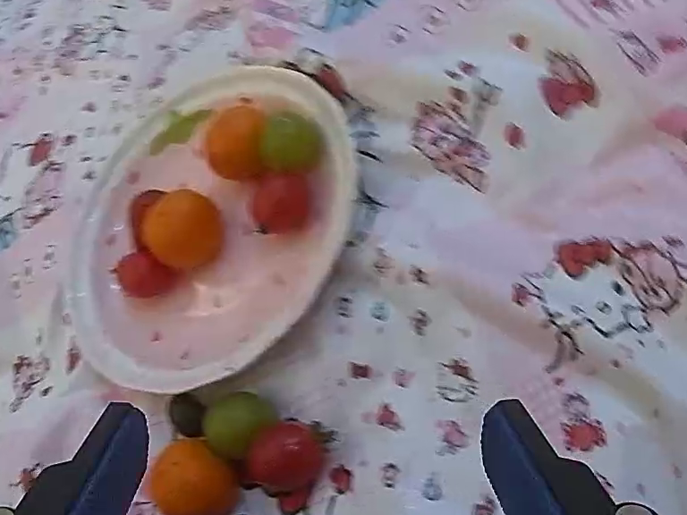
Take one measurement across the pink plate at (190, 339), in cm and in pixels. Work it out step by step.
Actual size ≈ 19.5 cm
Edge pixels: (128, 386), (295, 72)
Size in pixels = √((295 − 128)² + (386 − 72)²) = 356 px
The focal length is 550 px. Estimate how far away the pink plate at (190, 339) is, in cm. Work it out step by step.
Depth = focal length × actual size ÷ size in pixels = 550 × 19.5 ÷ 356 = 30.1 cm
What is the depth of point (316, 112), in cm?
29.1
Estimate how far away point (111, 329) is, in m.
0.31
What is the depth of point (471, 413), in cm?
20.0
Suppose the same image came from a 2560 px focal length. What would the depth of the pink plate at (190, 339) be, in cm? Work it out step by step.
Depth = focal length × actual size ÷ size in pixels = 2560 × 19.5 ÷ 356 = 140.2 cm
